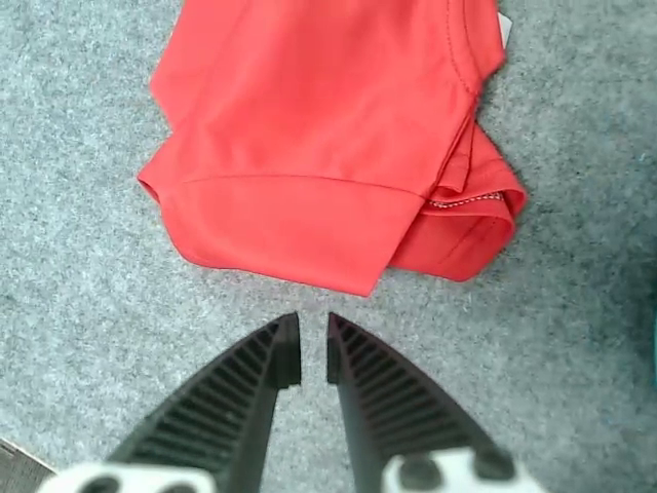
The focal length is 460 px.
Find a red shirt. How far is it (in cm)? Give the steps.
Location: (329, 135)
Opposite edges: (160, 147), (496, 147)
Apparent size = 496 - 160 = 336 px
Real size ≈ 17.0 cm
Depth = focal length · real size / apparent size = 460 · 17.0 / 336 = 23.3 cm
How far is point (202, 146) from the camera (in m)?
0.23
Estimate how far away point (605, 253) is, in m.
0.22
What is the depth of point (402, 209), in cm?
21.0
